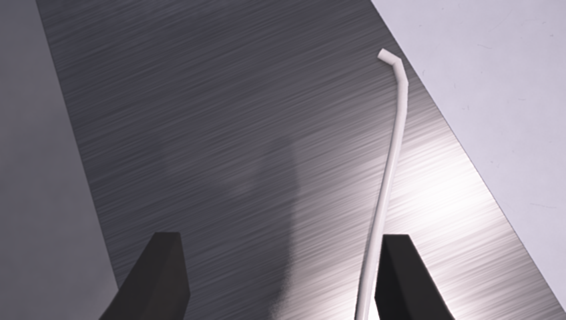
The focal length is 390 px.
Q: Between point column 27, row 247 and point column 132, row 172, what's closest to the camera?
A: point column 132, row 172
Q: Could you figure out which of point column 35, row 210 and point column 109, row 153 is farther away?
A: point column 35, row 210
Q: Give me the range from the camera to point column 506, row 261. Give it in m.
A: 0.214 m
